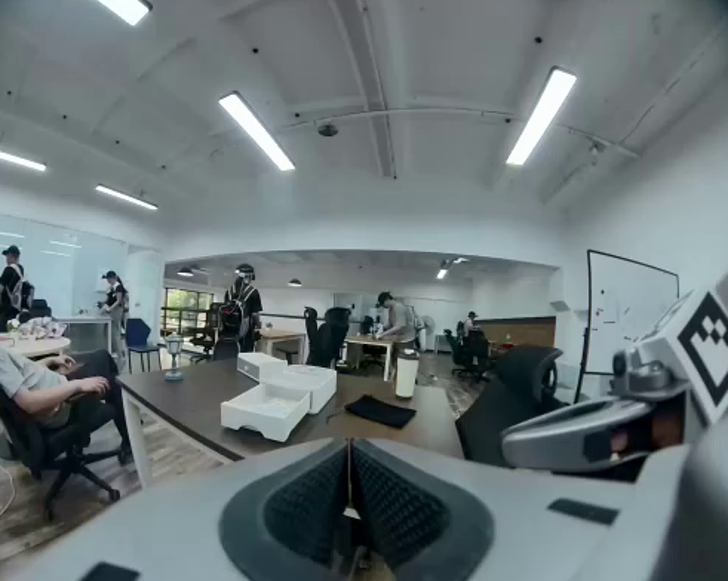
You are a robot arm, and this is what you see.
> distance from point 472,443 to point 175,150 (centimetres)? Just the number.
514.5
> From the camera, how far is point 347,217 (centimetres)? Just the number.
348.5
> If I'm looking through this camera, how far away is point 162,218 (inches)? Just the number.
160.4
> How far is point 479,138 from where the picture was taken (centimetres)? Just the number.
255.1
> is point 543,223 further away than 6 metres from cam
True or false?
False.
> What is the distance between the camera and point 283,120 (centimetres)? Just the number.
262.2
